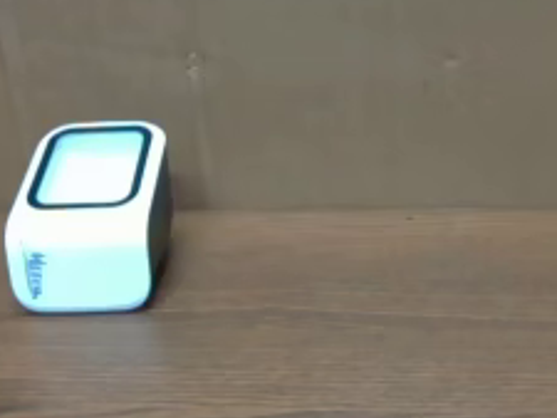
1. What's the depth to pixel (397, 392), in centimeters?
The z-distance from the camera to pixel (397, 392) is 41.5 centimeters.
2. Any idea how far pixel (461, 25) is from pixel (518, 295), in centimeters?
The vector from pixel (461, 25) to pixel (518, 295) has a length of 20.4 centimeters.
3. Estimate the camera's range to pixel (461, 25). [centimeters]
Along the camera's viewing axis, pixel (461, 25) is 57.8 centimeters out.
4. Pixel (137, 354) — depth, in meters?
Measured from the camera, pixel (137, 354) is 0.469 meters away.
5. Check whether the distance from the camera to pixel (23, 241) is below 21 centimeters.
No.
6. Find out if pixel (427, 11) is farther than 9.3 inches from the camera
Yes.
